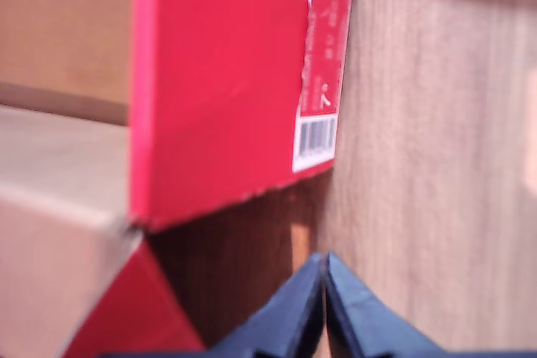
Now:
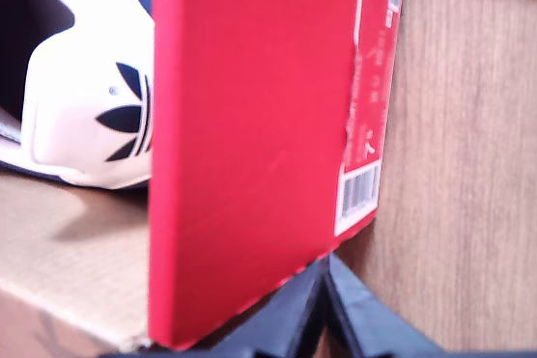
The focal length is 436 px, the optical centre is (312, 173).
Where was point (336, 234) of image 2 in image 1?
[294, 169]
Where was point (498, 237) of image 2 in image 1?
[437, 179]
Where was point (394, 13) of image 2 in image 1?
out of view
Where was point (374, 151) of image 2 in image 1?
[330, 104]
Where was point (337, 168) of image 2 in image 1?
[294, 109]
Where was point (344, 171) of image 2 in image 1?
[300, 114]
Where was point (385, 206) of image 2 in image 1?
[342, 157]
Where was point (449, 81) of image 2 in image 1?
[395, 43]
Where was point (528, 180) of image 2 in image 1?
[461, 128]
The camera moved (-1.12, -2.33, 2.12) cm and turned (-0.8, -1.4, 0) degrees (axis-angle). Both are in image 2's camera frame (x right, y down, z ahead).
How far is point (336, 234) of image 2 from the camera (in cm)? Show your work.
Same point in image 1: (294, 169)
Lens distortion: small
Corrected for the turn = (294, 169) rotated by (0.8, 1.4, 0) degrees = (305, 163)
Parallax in y = 163 − 234 = -71 px
Pixels from centre = 163 − 173 = -10 px
Depth = (focal length × move down − pixels from centre × move ahead) / parallax = (436 × (-2.33) − (-10) × 2.12) / (-71) = (-1015.88 − (-21.2)) / (-71) = -994.68 / (-71) = 14.0 cm
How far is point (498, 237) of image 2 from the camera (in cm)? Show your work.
Same point in image 1: (437, 179)
Lens distortion: small
Corrected for the turn = (437, 179) rotated by (0.8, 1.4, 0) degrees = (449, 173)
Parallax in y = 173 − 237 = -64 px
Pixels from centre = 173 − 173 = 0 px
Depth = (focal length × move down − pixels from centre × move ahead) / parallax = (436 × (-2.33) − 0 × 2.12) / (-64) = (-1015.88 − 0) / (-64) = -1015.88 / (-64) = 15.9 cm
